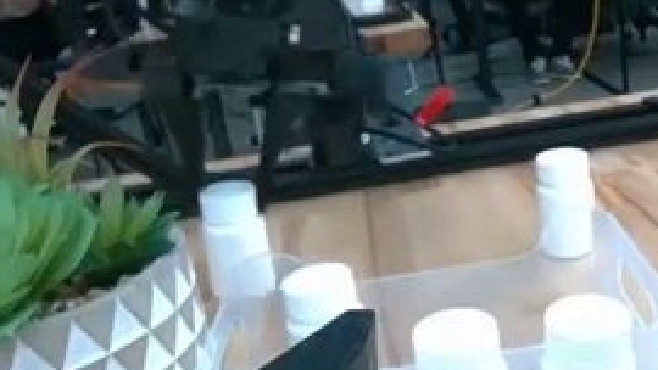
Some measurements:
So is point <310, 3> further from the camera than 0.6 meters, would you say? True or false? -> false
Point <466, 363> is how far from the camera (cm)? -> 30.1 centimeters
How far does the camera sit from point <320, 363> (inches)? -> 3.5 inches
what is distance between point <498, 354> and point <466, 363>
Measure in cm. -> 1.3 centimeters
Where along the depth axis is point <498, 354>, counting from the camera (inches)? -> 11.9 inches
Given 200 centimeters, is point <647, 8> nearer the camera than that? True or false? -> false
